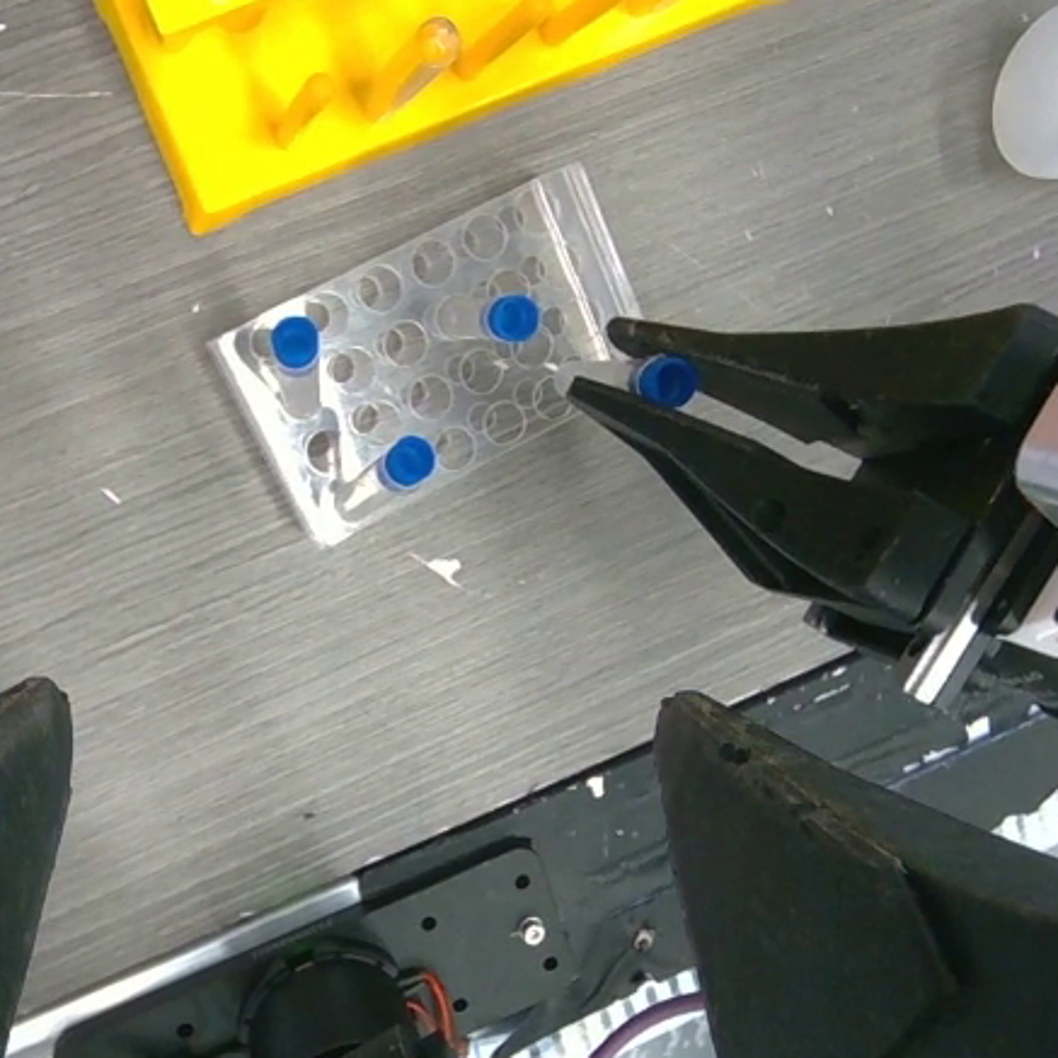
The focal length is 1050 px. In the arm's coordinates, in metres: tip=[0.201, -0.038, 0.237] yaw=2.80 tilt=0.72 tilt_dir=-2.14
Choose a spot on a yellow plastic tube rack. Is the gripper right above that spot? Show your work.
Yellow plastic tube rack: pixel (296, 76)
Spot straight below the gripper: (242, 516)
Error right in the picture ≈ 0.018 m
Error up in the picture ≈ 0.141 m
Picture right, in the arm's axes = (cos(yaw), sin(yaw)) = (cos(2.80), sin(2.80)) = (-0.942, 0.335)
Picture up, in the arm's axes = (-sin(yaw), cos(yaw)) = (-0.335, -0.942)
Move = error right × picture right + error up × picture up = 0.018 × (-0.942, 0.335) + 0.141 × (-0.335, -0.942) = (-0.064, -0.127) m
Target = tip + move = (0.201, -0.038) + (-0.064, -0.127) = (0.137, -0.165) m
Distance to move = √((-0.064)² + (-0.127)²) = 0.142 m
Lined up (within 0.02 m)? 0.142 ≥ 0.02, so no
